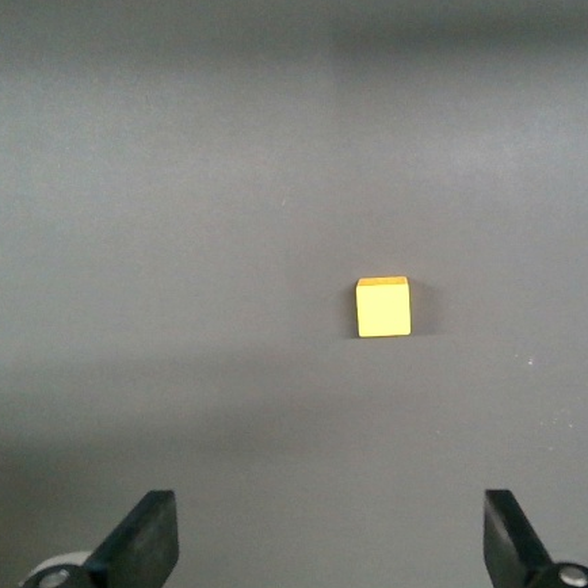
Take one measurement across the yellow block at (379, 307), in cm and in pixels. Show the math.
Real size ~ 5.3 cm
Opposite edges: (355, 307), (411, 307)
Apparent size = 411 - 355 = 56 px
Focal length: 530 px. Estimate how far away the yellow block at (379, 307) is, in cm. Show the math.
Distance = focal length * real size / apparent size = 530 * 5.3 / 56 = 50.2 cm
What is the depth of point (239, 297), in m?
0.561
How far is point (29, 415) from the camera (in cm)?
60.6
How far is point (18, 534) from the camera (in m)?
0.642
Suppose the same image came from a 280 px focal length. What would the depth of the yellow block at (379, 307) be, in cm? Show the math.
Distance = focal length * real size / apparent size = 280 * 5.3 / 56 = 26.5 cm
